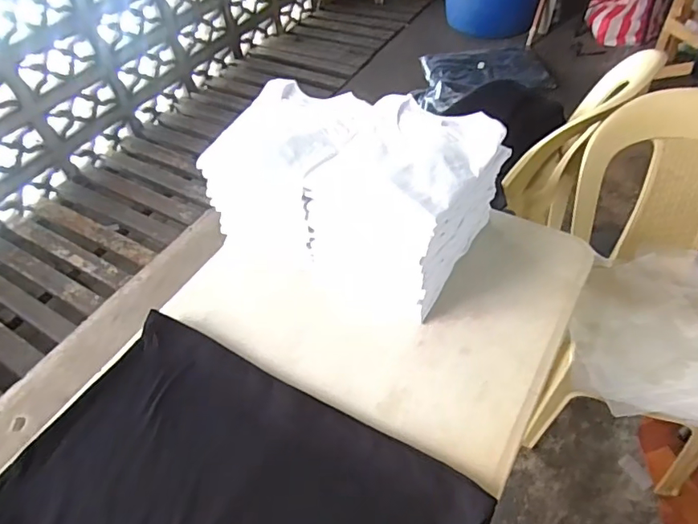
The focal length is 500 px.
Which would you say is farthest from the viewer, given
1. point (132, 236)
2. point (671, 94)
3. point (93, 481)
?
point (132, 236)

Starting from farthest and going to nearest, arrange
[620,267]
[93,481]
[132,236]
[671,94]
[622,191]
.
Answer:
[132,236] → [622,191] → [620,267] → [671,94] → [93,481]

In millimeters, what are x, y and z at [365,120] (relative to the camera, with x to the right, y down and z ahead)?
(27, -233, 821)

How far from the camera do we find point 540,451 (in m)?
1.442

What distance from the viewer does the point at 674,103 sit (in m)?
1.110

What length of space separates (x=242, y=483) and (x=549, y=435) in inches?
44.09

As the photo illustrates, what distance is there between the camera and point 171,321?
2.675 ft

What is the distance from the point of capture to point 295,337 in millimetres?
819

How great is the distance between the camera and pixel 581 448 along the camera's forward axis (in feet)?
4.699

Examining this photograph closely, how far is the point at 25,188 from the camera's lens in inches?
96.95

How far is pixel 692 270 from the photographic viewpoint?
1.172 meters

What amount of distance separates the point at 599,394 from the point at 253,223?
77.9 cm

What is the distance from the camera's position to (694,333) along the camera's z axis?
1117 mm

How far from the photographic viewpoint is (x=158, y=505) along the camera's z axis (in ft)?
2.108

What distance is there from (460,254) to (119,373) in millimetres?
585

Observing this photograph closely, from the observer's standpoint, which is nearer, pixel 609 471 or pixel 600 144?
pixel 600 144

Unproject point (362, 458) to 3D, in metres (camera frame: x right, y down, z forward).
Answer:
(0.018, 0.255, 0.647)

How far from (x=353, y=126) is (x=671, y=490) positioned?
1.269 metres

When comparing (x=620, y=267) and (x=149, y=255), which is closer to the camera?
(x=620, y=267)

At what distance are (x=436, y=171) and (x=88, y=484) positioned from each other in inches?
25.29

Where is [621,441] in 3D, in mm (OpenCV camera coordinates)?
(772, 509, 1409)

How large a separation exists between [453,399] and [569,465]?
93.8 cm

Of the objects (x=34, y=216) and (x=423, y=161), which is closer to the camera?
(x=423, y=161)
